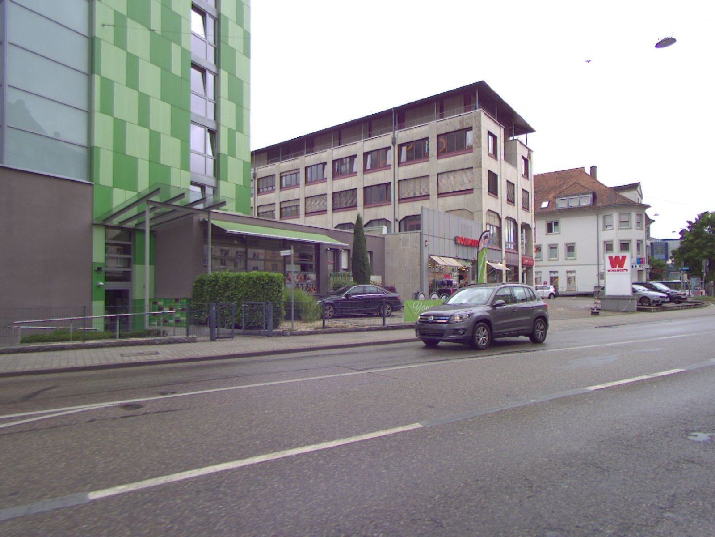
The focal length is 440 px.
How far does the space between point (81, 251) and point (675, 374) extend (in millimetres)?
17011

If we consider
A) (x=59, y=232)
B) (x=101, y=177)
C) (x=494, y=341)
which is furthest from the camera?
(x=101, y=177)

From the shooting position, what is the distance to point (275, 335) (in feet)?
42.3

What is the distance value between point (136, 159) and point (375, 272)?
48.1 ft

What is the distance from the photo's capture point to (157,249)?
1758 cm

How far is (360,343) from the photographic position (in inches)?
457

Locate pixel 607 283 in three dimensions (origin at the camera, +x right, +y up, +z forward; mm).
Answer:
(16099, -919, 29125)

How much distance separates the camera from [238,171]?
72.3ft

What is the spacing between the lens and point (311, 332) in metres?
13.8

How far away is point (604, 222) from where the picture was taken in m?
58.1

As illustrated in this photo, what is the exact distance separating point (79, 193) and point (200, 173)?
19.1 feet

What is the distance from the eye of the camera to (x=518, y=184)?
41282 millimetres

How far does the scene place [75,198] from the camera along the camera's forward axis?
15051 mm

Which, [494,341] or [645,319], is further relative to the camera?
[645,319]

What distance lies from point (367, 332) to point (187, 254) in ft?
26.3

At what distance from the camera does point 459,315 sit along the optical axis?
11.0 metres

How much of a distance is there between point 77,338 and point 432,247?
19.9 meters

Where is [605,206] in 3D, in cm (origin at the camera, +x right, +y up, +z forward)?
(3132, 752, 5720)

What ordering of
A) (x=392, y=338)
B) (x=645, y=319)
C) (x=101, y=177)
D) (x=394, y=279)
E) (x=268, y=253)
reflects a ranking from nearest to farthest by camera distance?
(x=392, y=338), (x=101, y=177), (x=645, y=319), (x=268, y=253), (x=394, y=279)

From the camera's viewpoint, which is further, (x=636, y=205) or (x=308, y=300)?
(x=636, y=205)

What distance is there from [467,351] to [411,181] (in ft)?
95.0

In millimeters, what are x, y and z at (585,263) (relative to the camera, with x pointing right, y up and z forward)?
(29766, 629, 58998)

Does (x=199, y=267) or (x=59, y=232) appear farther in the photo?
(x=199, y=267)
